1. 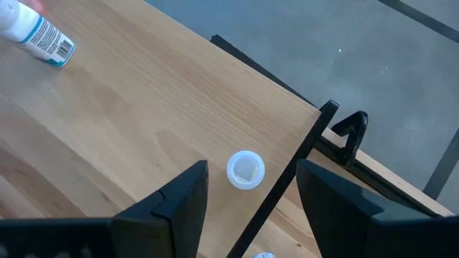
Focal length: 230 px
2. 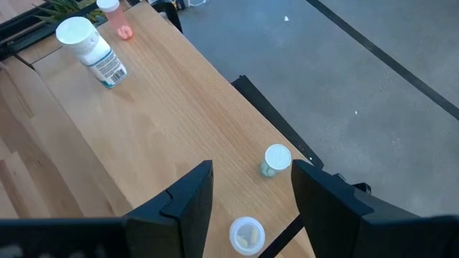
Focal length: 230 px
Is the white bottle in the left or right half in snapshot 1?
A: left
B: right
A
